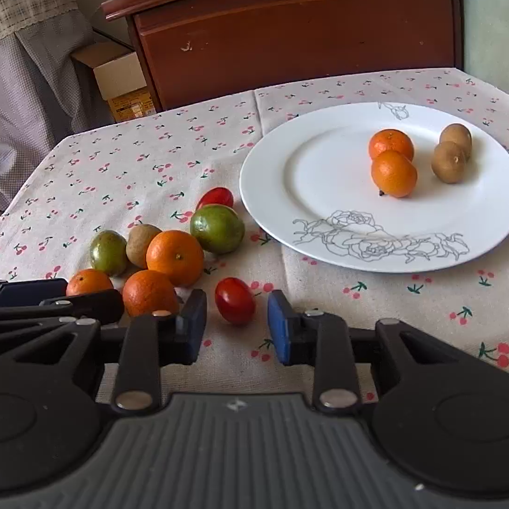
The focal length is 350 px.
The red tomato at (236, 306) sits 0.159 meters from the camera.
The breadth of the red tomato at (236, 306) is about 0.018 meters.
